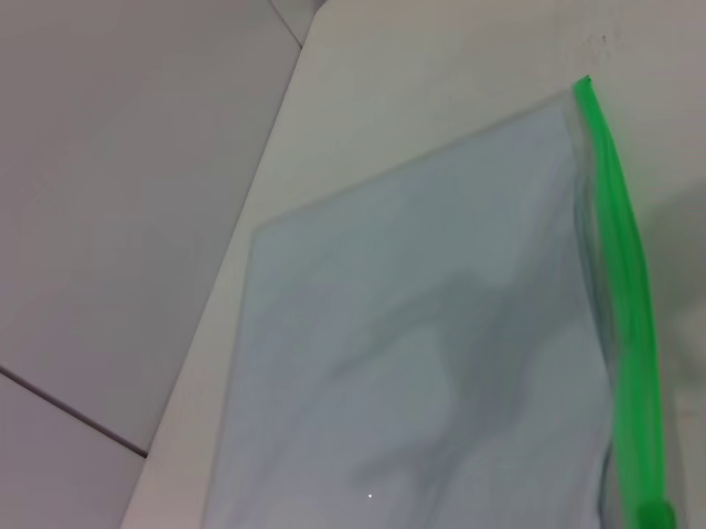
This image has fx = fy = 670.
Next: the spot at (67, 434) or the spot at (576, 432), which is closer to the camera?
Going with the spot at (576, 432).
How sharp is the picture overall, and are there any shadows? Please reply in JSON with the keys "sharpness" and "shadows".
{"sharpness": "soft and somewhat blurry", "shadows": true}
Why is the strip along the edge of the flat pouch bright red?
The strip along the pouch's edge is actually bright green, not red.
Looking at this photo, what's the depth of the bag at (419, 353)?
About 329 millimetres.
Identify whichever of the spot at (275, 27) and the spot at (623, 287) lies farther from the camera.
The spot at (275, 27) is deeper.
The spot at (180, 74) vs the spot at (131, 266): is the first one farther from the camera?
Yes
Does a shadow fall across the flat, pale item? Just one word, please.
Yes
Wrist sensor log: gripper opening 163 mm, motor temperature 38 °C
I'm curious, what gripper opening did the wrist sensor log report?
The log reported a gripper opening of 163 mm.
